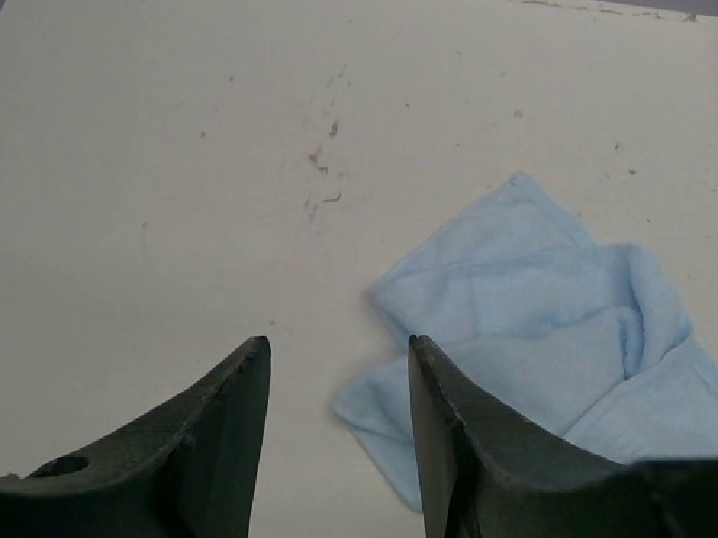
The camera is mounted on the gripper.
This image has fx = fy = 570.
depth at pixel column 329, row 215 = 435 millimetres
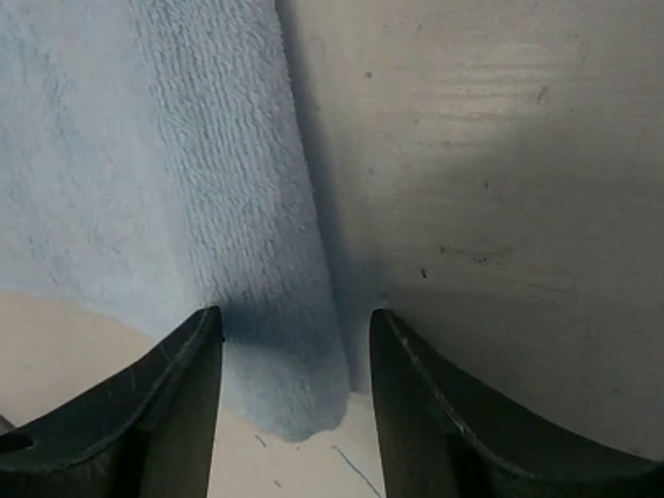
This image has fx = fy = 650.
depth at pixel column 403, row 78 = 121 millimetres
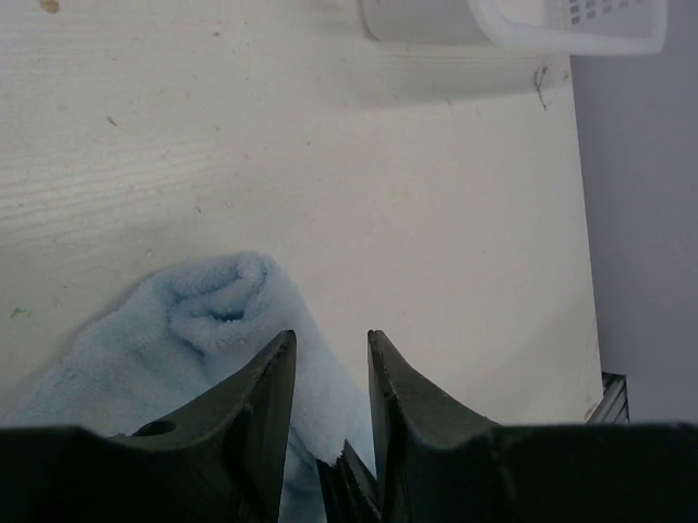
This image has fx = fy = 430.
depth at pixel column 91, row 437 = 35 millimetres
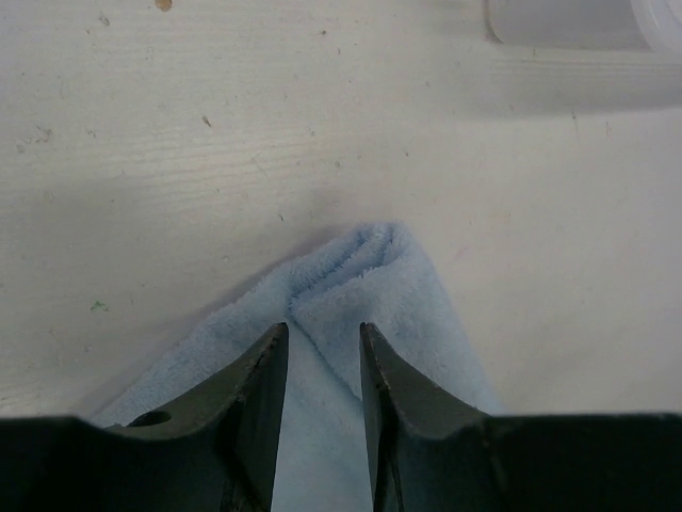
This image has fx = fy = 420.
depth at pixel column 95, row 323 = 168 millimetres
